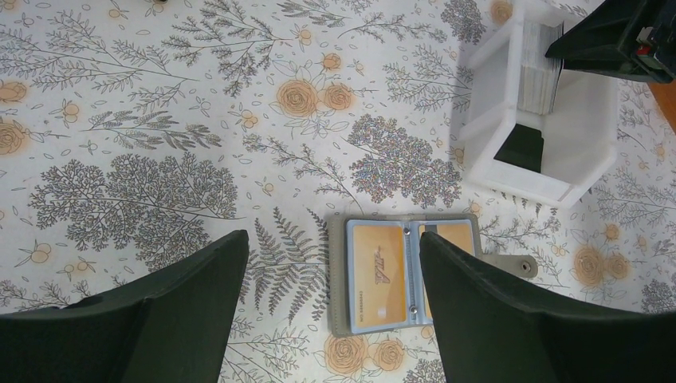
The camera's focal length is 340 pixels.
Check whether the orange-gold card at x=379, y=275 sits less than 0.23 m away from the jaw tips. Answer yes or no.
yes
